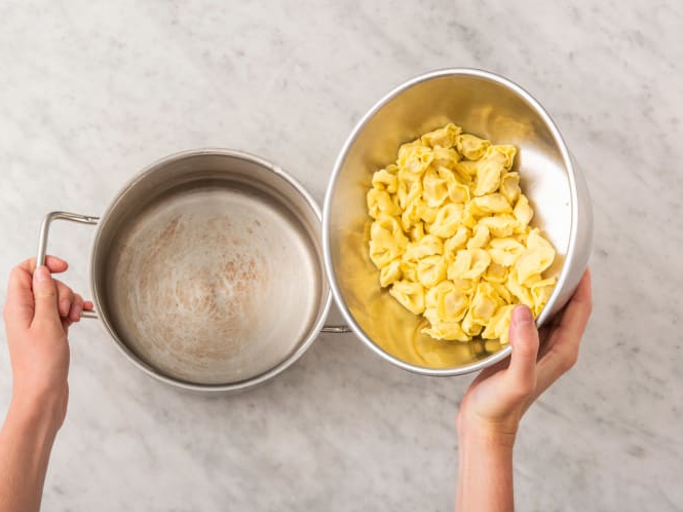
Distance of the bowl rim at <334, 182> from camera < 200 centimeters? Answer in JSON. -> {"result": true}
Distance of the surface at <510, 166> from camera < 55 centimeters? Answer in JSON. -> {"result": false}
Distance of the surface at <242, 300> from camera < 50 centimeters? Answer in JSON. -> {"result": false}
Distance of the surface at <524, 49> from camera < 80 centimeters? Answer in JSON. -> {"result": false}
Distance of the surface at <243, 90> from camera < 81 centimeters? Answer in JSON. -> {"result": false}
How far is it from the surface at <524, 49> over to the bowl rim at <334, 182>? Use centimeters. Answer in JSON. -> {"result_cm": 35.4}
